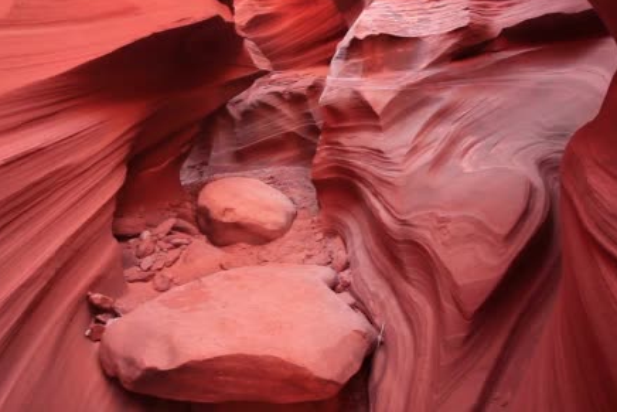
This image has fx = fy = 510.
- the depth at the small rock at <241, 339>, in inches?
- About 67 inches
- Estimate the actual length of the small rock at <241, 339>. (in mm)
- About 950 millimeters
